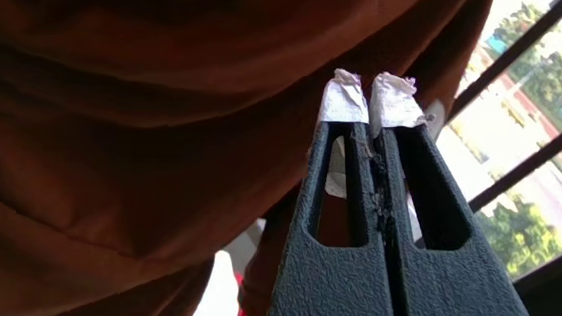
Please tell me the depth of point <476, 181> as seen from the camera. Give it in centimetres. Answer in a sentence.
In camera coordinates, point <476, 181> has a depth of 74.9 centimetres.
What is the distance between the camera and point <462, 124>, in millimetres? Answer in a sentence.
Point <462, 124> is at a depth of 726 millimetres.
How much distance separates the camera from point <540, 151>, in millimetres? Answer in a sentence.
From the viewpoint of this photo, point <540, 151> is 651 millimetres away.
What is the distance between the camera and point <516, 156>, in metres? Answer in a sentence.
The estimated depth of point <516, 156> from the camera is 0.685 metres.
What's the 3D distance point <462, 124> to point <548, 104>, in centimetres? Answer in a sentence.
A string stretched from point <462, 124> to point <548, 104> would measure 13.0 centimetres.
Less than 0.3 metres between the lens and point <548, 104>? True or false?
false
